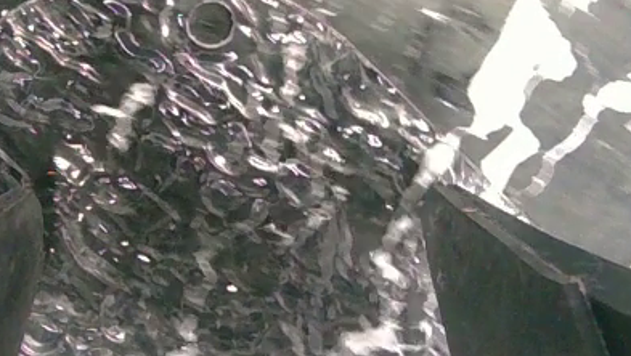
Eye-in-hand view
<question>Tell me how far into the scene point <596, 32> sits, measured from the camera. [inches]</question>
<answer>6.0 in</answer>
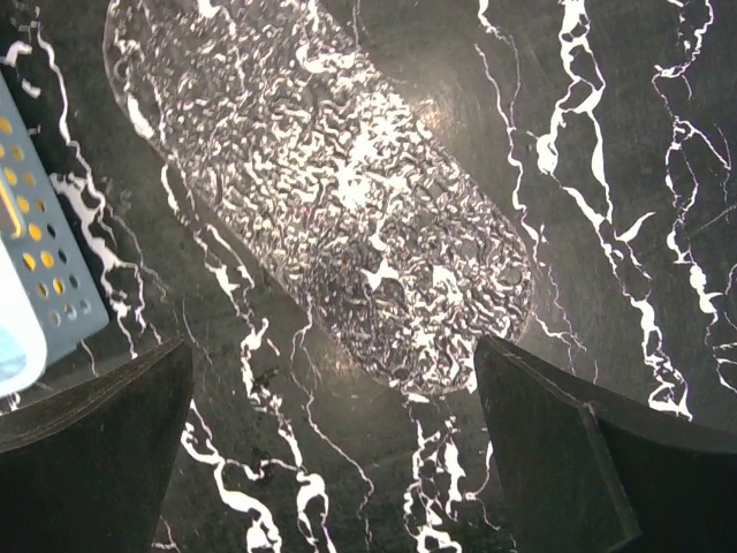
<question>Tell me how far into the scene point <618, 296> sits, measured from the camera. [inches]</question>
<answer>11.4 in</answer>
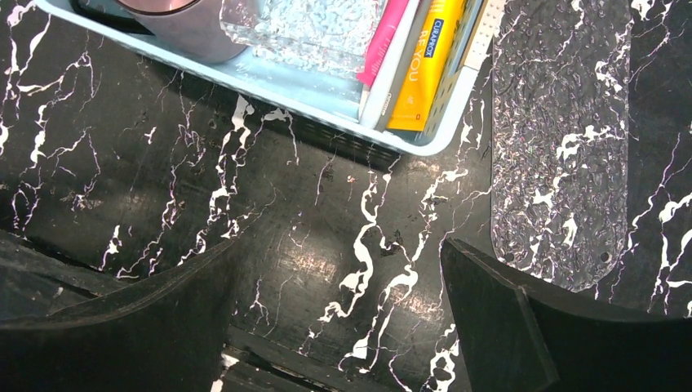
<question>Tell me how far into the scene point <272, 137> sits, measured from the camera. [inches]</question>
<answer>12.3 in</answer>
